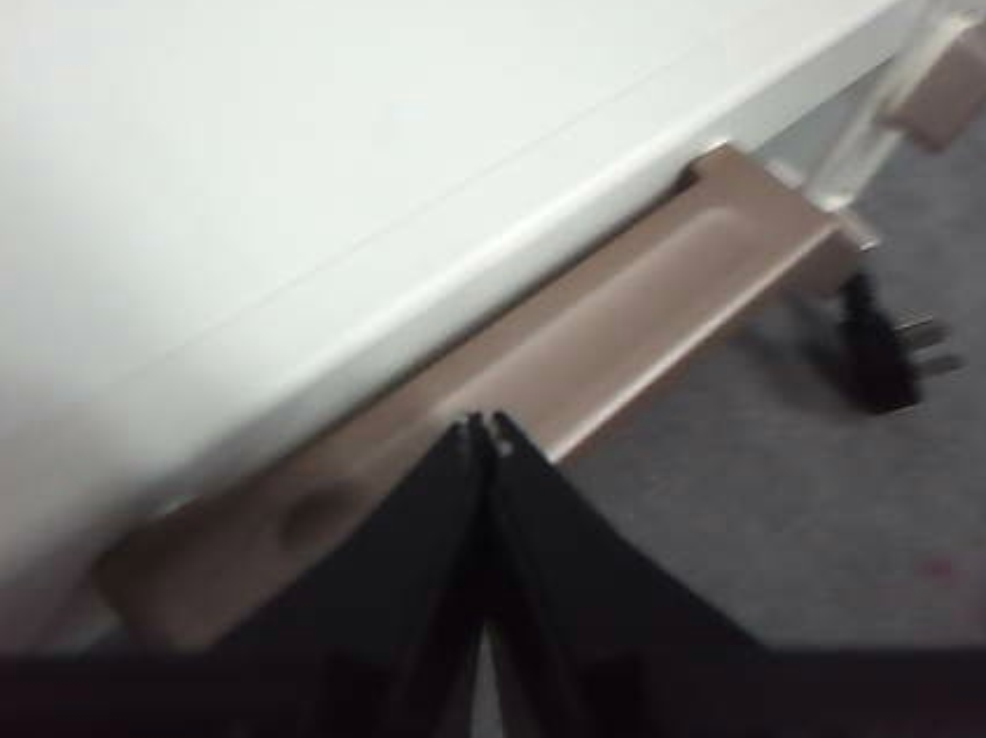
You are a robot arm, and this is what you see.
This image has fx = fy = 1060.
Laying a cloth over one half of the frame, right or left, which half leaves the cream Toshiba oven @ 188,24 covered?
left
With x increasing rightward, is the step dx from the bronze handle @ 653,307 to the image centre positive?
no
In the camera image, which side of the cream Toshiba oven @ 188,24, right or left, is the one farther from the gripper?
left
